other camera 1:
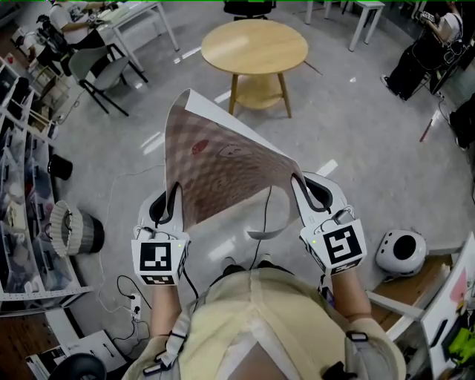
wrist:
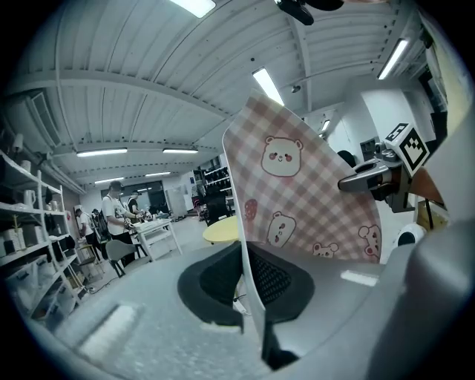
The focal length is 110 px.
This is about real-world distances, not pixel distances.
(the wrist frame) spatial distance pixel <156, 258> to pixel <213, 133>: 3.80 metres.
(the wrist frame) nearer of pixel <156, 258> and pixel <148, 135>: Pixel <156, 258>.
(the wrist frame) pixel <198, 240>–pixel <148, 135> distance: 3.02 metres.
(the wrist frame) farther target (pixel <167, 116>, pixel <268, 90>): Pixel <167, 116>.
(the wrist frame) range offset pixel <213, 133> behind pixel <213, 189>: 0.88 metres.
